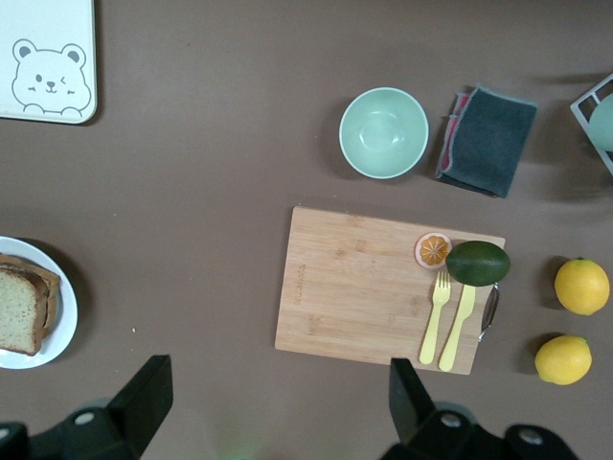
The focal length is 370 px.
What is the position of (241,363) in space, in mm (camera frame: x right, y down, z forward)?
(-114, 224, 628)

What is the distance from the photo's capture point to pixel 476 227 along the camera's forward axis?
1.879ft

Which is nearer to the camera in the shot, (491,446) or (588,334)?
(491,446)

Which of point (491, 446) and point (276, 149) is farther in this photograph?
point (276, 149)

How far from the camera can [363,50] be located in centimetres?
52.6

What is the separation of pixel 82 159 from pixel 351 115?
0.413 metres

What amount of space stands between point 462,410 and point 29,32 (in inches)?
35.41

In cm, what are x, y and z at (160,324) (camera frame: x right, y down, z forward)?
(-24.8, 15.5, 61.7)

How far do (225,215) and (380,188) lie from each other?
242 millimetres

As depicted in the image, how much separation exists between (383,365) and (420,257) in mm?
199

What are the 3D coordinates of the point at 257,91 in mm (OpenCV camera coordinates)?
(-75, -205, 540)

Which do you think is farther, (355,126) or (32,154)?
(32,154)

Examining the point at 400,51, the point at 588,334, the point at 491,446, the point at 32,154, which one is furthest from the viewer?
the point at 588,334

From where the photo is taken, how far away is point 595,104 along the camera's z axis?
52.6 cm

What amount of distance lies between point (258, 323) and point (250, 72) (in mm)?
390

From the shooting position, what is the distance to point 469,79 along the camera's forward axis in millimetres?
530

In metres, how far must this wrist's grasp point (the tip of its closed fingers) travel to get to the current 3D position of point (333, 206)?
0.422

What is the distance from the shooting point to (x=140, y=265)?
23.49 inches

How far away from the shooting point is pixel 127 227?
23.01 inches

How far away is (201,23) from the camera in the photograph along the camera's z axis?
0.523 metres

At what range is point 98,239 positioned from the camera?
0.589 metres

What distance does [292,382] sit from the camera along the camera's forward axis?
2.077 feet

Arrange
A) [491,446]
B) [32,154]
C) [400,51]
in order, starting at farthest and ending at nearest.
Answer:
[32,154], [400,51], [491,446]

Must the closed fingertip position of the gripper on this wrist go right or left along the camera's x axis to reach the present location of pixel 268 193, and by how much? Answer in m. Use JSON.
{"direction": "left", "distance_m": 0.051}

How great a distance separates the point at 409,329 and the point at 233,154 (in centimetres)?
38.9

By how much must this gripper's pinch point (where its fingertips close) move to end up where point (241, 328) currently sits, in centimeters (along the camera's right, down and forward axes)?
(-10.0, 10.0, 45.1)

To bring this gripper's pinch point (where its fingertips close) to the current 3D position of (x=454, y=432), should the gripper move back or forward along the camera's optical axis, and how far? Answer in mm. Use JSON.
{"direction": "back", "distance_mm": 65}
